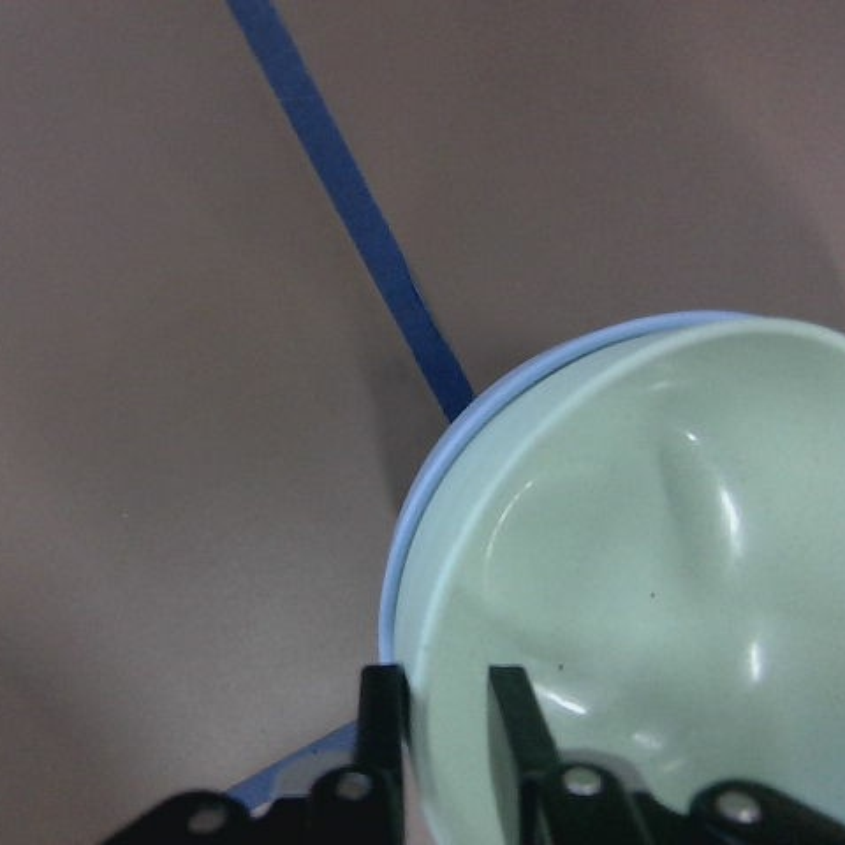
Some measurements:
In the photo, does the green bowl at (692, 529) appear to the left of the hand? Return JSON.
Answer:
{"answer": false}
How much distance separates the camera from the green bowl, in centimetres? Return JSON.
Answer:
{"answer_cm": 21.6}
